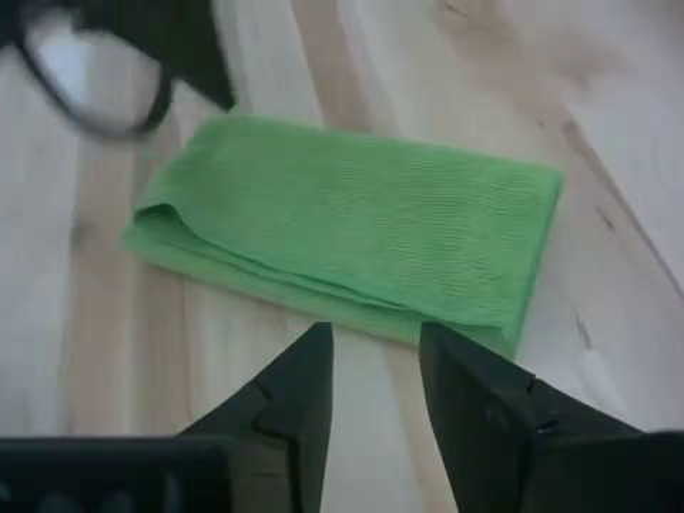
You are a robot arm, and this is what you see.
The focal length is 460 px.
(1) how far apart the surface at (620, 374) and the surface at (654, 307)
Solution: 3 centimeters.
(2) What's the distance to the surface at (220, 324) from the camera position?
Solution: 24 centimeters.
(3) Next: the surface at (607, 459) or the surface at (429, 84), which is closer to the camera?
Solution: The surface at (607, 459).
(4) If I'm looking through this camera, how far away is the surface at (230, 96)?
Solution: 25 centimeters.
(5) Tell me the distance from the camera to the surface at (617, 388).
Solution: 19 centimeters.
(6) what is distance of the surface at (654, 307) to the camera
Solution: 20 centimeters.
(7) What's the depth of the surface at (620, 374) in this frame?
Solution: 19 centimeters.
